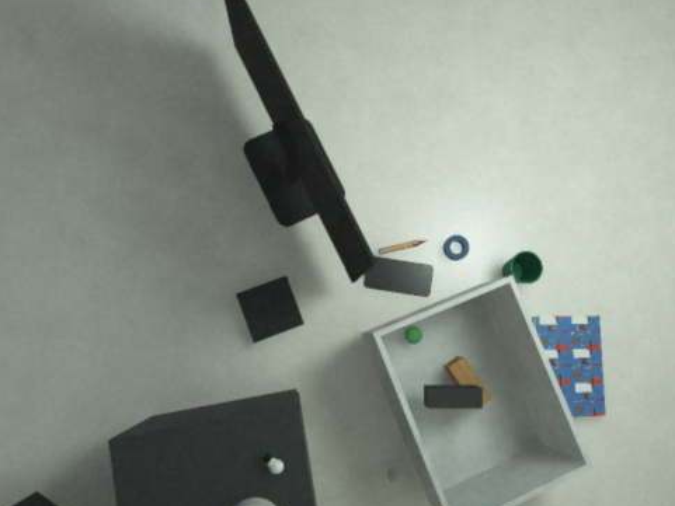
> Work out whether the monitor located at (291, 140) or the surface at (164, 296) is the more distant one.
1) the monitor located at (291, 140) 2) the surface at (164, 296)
2
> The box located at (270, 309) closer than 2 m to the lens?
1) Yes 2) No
1
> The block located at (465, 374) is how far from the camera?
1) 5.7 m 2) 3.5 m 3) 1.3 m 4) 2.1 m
3
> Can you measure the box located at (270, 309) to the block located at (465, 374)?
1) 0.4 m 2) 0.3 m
1
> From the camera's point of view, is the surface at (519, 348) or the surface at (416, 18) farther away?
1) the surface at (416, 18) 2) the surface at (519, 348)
1
